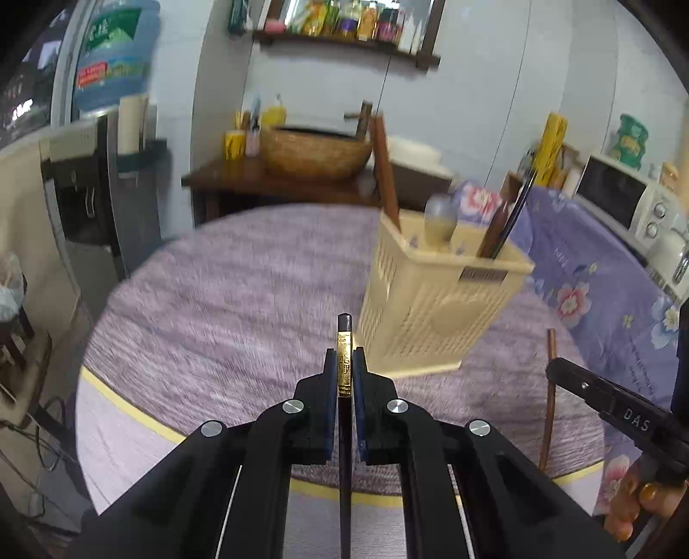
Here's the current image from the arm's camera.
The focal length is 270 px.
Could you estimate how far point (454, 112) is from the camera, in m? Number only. 0.895
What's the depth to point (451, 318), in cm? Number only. 21.8
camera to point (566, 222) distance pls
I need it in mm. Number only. 665
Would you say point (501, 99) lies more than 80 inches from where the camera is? nope
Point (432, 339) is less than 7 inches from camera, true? nope
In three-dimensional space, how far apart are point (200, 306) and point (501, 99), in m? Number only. 1.356
